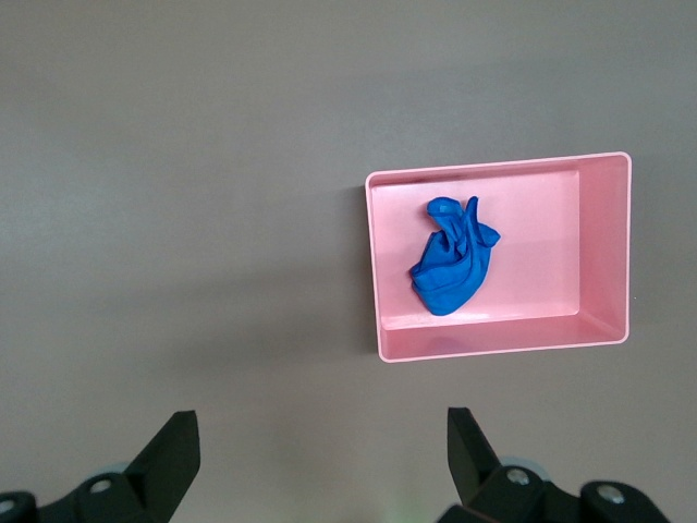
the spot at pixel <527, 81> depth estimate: 579 millimeters
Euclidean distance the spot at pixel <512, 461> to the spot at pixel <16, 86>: 926 millimeters
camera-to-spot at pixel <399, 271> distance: 622 millimeters
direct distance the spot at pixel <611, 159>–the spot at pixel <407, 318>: 339 millimeters
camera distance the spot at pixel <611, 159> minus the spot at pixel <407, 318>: -116 millimeters
